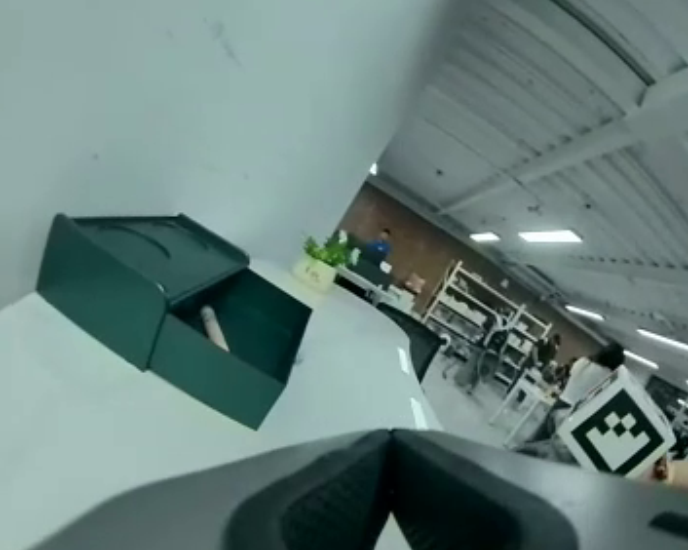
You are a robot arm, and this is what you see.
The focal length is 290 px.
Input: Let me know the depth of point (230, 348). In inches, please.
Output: 13.8 in.
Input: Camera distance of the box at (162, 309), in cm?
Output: 22.6 cm.
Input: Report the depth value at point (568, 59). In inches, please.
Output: 42.2 in.
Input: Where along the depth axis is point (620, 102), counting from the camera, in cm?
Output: 103.5 cm.
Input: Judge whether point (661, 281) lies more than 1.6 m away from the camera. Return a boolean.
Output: True
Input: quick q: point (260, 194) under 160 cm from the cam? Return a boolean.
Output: True
